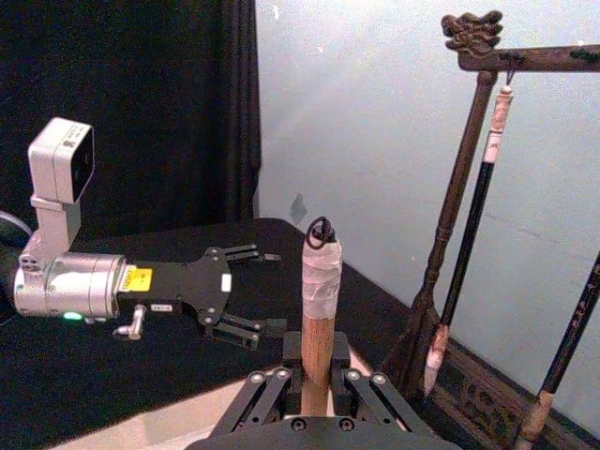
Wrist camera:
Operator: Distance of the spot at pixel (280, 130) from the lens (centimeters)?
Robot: The depth is 83.6 centimeters.
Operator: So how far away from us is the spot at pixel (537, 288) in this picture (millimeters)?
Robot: Around 400 millimeters.
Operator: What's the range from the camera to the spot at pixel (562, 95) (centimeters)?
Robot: Around 35.4 centimeters.
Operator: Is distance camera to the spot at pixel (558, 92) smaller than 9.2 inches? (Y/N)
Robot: N
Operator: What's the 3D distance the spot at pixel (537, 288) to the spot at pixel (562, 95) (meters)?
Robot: Close to 0.201 meters.
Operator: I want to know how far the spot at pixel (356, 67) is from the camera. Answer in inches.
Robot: Depth: 23.4 inches.
